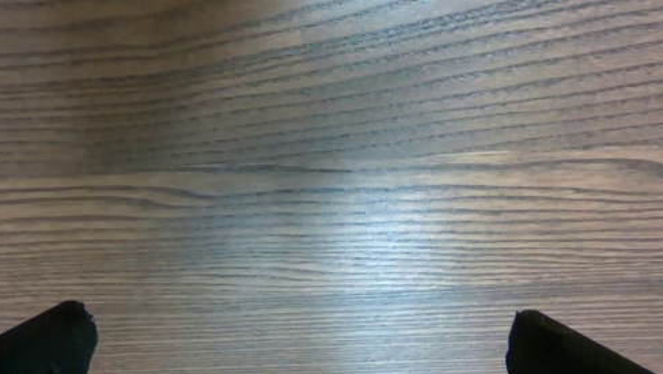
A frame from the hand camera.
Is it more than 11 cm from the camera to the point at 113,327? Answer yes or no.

yes

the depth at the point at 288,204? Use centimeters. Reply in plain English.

Seen from the camera, the point at 288,204 lies at a depth of 19.2 cm.

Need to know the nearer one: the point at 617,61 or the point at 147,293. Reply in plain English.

Comparing the point at 617,61 with the point at 147,293, the nearer to the camera is the point at 617,61.

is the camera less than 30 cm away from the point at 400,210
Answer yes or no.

yes

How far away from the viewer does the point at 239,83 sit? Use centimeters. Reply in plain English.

The point at 239,83 has a depth from the camera of 16.4 cm.

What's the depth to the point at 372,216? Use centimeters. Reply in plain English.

The depth of the point at 372,216 is 19.8 cm.

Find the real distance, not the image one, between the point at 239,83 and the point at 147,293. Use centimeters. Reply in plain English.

Between the point at 239,83 and the point at 147,293, the distance is 11.6 cm.

